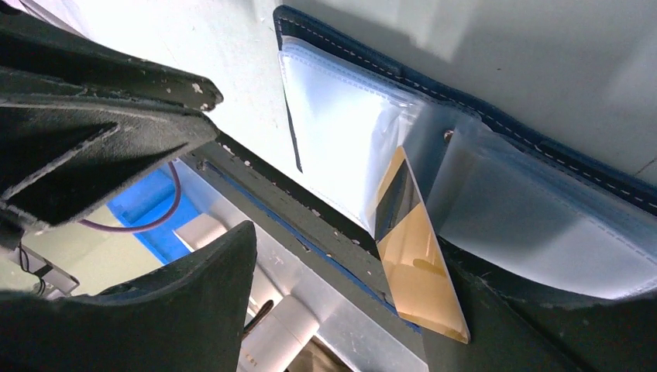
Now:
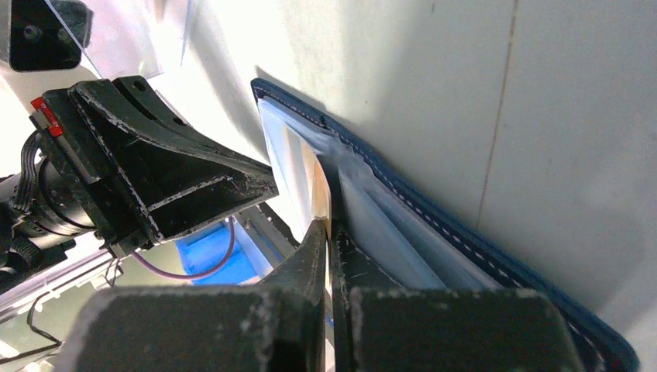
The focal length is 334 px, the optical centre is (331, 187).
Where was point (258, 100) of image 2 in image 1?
[282, 41]
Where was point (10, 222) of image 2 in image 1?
out of view
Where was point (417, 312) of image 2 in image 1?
on the gripper
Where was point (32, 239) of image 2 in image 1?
out of view
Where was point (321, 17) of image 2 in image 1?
out of view
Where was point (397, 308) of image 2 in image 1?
on the gripper
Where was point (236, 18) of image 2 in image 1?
out of view
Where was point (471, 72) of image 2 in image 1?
out of view
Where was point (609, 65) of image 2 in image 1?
out of view
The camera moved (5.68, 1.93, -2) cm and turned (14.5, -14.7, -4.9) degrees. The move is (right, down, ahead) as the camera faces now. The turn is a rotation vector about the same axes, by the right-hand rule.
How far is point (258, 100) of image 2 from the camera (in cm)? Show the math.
In image 1: (282, 41)
Lens distortion: small
Corrected for the turn = (282, 41) rotated by (-14.5, 14.7, 4.9) degrees = (377, 134)
Shift in x = 377 - 258 = 119 px
Pixels from centre = 377 - 331 = 46 px
Depth = (focal length · move right - pixels from centre · move ahead) / shift = (334 · 5.68 - 46 · (-2)) / 119 = (1897.12 - (-92)) / 119 = 1989.12 / 119 = 16.7 cm
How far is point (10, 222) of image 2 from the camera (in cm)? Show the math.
In image 1: out of view, so can't triangulate
Depth ≈ 20.8 cm
